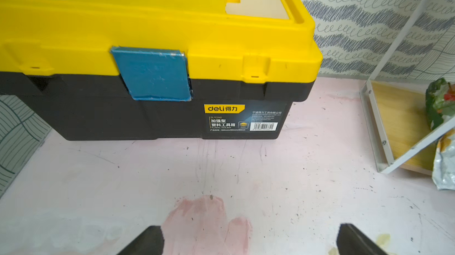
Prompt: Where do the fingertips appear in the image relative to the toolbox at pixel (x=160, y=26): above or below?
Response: below

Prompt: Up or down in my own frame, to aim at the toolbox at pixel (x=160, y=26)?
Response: up

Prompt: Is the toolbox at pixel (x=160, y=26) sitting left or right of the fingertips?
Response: left

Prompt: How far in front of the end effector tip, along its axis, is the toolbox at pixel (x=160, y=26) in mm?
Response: 129

